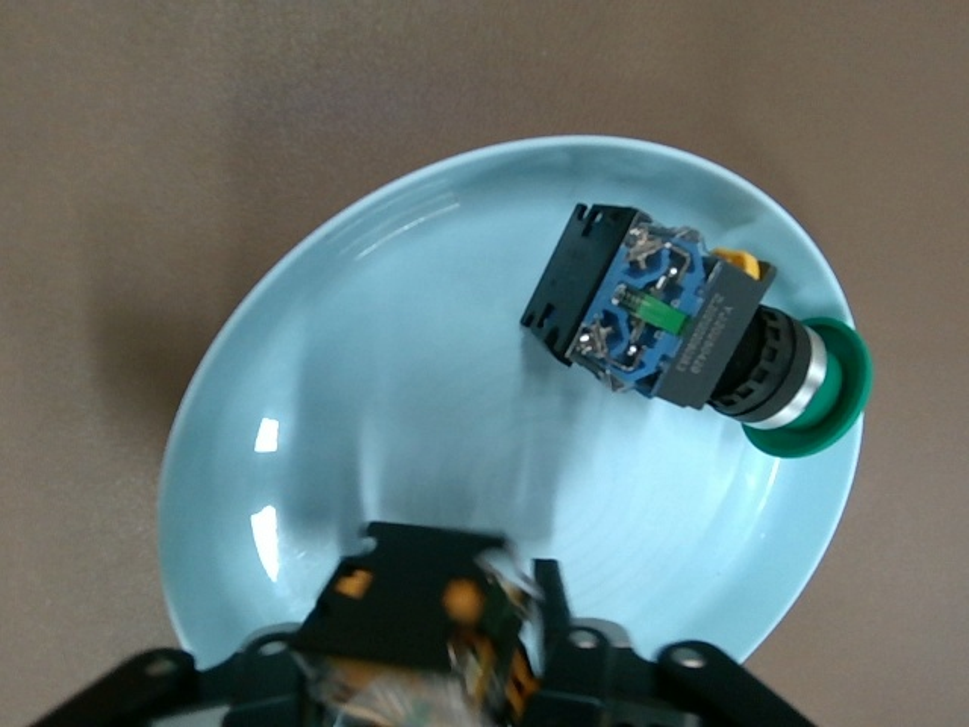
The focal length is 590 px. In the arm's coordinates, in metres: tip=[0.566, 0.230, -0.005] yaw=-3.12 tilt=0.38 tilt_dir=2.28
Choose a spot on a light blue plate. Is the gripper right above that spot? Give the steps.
Light blue plate: at (374, 386)
Going straight down, the gripper lands at: (449, 581)
Offset right in the picture ≈ -0.016 m
Offset up in the picture ≈ 0.063 m
Picture right, in the arm's axes = (cos(yaw), sin(yaw)) = (cos(-3.12), sin(-3.12)) = (-1.000, -0.022)
Picture up, in the arm's axes = (-sin(yaw), cos(yaw)) = (0.022, -1.000)
Move = offset right × picture right + offset up × picture up = -0.016 × (-1.000, -0.022) + 0.063 × (0.022, -1.000) = (0.017, -0.063) m
Goal = tip + move = (0.566, 0.230) + (0.017, -0.063) = (0.583, 0.167) m
Distance to move = √(0.017² + (-0.063)²) = 0.065 m
Lined up (within 0.02 m)? 0.065 ≥ 0.02, so no
